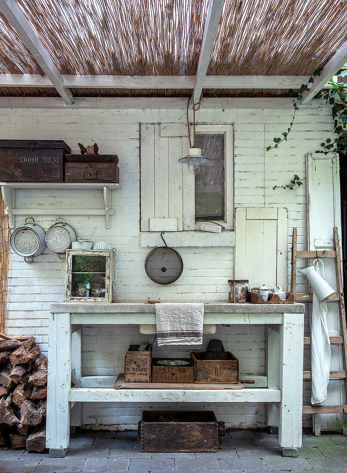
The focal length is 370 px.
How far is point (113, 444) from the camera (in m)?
3.42
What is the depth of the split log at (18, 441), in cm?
321.5
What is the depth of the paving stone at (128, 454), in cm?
320.3
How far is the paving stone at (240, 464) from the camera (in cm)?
301.0
